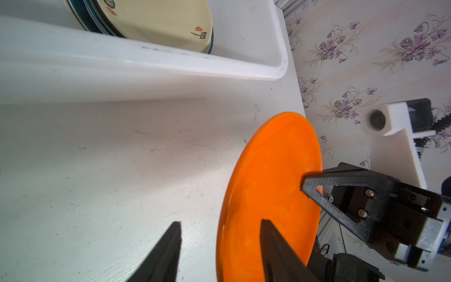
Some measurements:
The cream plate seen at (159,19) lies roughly 11 in from the fingertips.
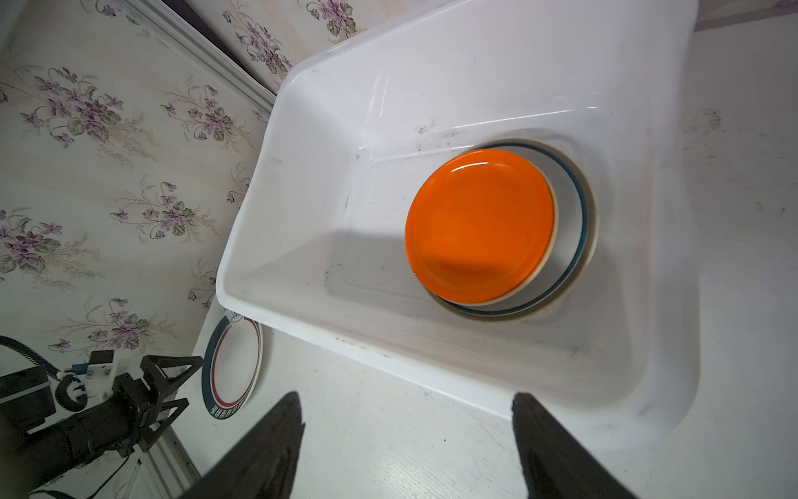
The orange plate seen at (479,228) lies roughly 9 in from the fingertips.
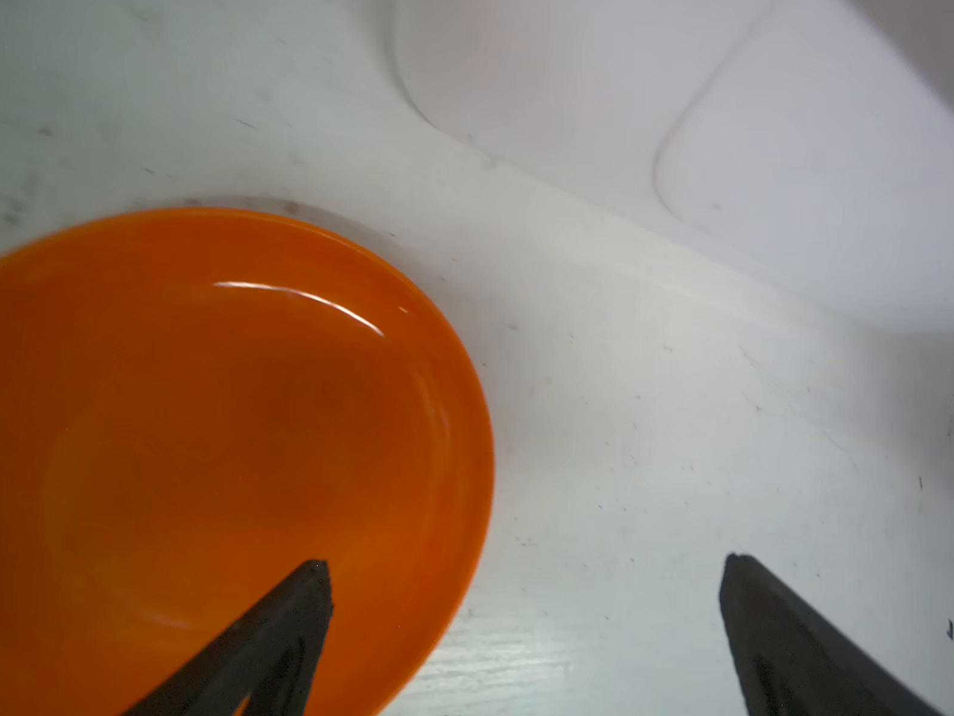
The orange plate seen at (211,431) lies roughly 4 in from the fingertips.
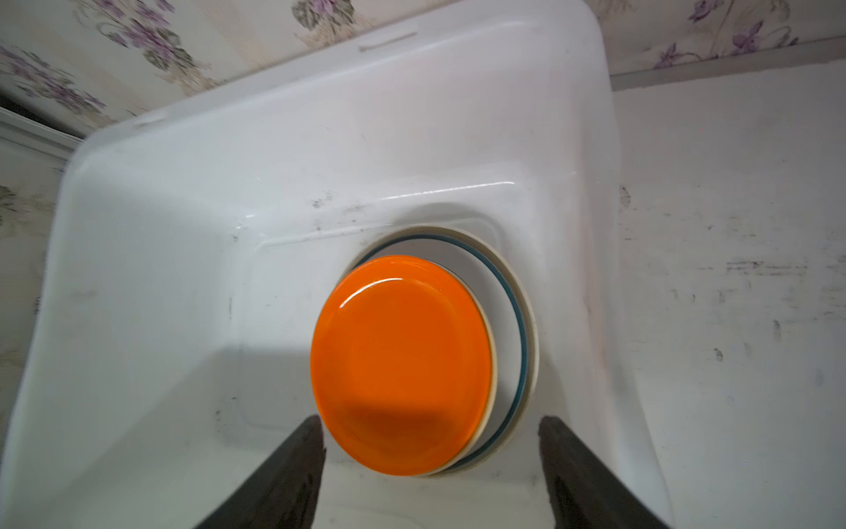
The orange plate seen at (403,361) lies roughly 6 in from the fingertips.
